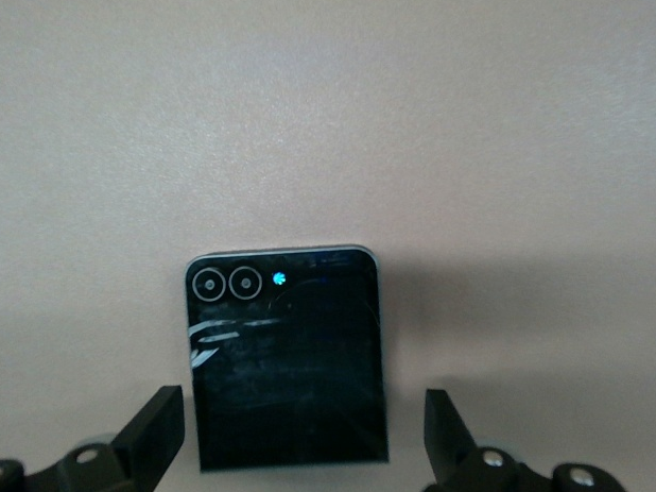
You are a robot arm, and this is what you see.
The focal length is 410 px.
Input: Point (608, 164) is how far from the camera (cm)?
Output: 15.9cm
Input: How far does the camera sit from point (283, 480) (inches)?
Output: 6.7in
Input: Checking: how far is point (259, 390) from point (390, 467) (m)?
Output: 0.064m
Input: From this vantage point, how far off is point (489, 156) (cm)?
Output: 16.0cm
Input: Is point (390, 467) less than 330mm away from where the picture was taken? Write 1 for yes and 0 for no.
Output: 1
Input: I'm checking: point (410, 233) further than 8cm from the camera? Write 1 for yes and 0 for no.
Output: 1
